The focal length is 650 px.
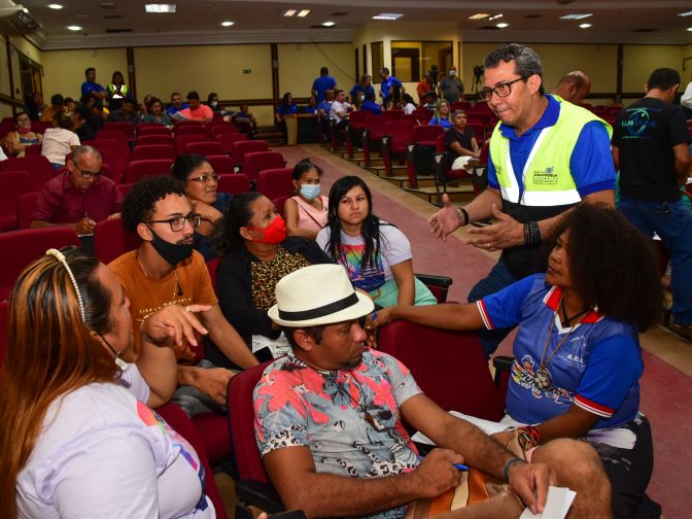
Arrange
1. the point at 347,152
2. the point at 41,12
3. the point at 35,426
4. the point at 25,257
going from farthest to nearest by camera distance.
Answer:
the point at 41,12, the point at 347,152, the point at 25,257, the point at 35,426

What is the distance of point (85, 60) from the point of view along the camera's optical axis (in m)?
17.7

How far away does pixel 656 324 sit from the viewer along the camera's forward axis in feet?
6.39

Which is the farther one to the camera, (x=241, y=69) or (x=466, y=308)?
(x=241, y=69)

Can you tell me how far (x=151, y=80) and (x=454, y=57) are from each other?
840 centimetres

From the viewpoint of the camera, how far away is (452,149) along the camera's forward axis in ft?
27.0

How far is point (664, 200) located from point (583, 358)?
7.45 ft

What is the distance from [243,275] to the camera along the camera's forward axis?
9.49 ft

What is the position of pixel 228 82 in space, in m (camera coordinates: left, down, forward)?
(3.36, -5.03, 18.51)

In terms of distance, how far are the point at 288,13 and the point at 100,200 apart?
12.2 metres

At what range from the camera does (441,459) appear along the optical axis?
5.48ft

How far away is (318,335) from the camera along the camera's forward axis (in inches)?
69.1

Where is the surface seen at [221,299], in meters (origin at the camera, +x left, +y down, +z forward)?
(0.54, 0.17, 2.80)

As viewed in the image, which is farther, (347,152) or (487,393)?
(347,152)

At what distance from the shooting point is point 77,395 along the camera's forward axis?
44.9 inches

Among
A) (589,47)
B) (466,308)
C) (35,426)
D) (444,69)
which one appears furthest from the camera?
(589,47)

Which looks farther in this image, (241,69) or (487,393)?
(241,69)

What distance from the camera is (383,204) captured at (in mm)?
7701

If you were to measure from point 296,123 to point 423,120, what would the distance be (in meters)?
3.56

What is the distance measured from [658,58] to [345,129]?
14.9 meters

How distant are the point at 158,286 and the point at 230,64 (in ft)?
56.0

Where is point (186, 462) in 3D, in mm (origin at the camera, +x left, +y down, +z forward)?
(324, 414, 1318)

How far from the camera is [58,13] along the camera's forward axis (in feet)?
45.9
